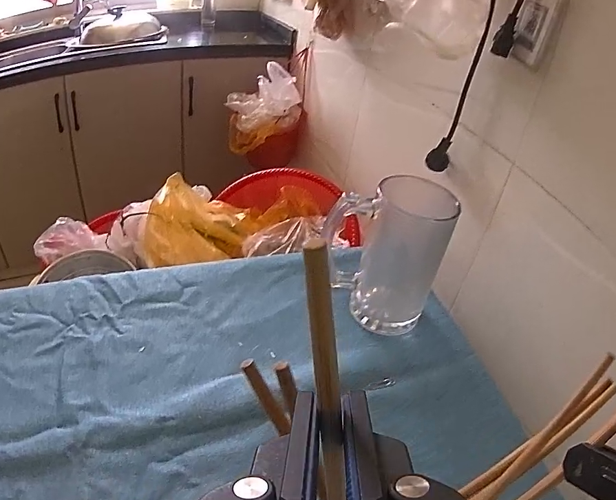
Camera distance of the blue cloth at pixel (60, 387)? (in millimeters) 330 millimeters
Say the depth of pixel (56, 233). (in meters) 0.735 meters
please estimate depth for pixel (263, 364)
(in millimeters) 388 millimeters
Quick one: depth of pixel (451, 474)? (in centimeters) 31.4 centimeters
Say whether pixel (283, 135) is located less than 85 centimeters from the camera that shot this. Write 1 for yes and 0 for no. 0
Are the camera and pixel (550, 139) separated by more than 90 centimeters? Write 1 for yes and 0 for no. 0
